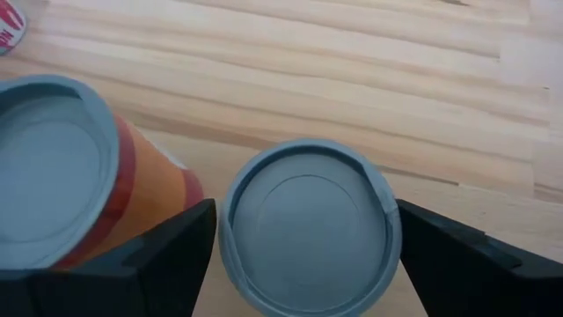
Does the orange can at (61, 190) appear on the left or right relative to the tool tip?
Left.
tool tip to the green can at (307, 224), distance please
Approx. 0.5 inches.
